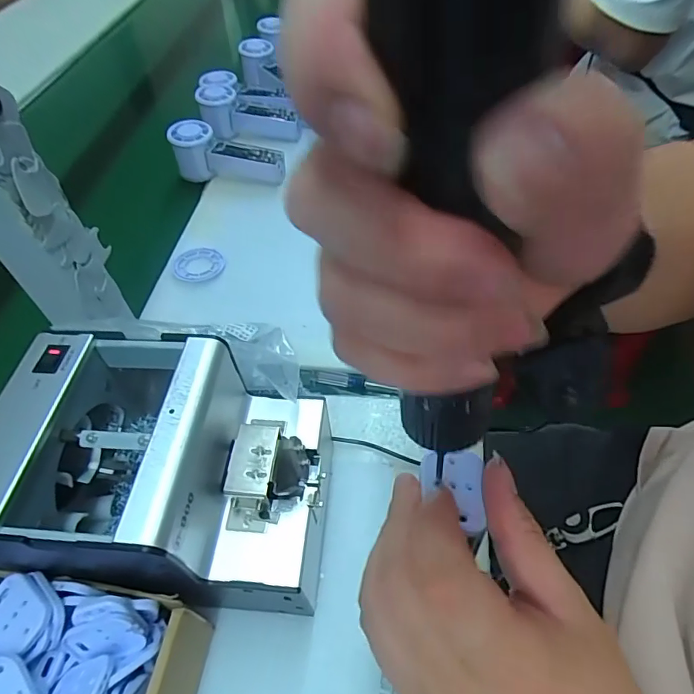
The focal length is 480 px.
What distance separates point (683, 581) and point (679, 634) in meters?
0.028

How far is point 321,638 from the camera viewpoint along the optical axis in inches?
12.18

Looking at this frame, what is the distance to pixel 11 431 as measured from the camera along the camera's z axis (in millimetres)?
261

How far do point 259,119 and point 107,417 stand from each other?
533mm

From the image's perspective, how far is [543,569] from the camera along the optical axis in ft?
0.613

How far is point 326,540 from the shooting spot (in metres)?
0.345

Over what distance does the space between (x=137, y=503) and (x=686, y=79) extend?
86.1 cm

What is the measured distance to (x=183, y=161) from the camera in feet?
2.091

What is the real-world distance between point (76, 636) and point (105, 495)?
0.315 ft

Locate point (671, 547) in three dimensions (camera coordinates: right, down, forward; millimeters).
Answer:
(187, 116, 276)

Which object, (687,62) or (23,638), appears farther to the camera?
(687,62)

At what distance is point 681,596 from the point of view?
0.265m

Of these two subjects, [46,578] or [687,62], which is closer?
[46,578]

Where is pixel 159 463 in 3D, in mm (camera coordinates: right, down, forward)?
(-95, 58, 240)

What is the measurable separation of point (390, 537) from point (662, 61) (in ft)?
2.501

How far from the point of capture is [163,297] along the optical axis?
52.3 centimetres

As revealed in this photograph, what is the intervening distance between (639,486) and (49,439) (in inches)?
16.66

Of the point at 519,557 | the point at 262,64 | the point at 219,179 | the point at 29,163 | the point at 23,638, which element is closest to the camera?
the point at 519,557

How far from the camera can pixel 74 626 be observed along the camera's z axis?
0.251 meters

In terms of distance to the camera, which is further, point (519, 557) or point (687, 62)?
point (687, 62)

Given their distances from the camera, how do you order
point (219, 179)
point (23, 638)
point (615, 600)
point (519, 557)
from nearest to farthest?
point (519, 557) → point (23, 638) → point (615, 600) → point (219, 179)

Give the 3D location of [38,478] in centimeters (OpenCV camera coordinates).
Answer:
(-16.9, 7.2, 26.0)

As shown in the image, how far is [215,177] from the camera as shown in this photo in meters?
0.647
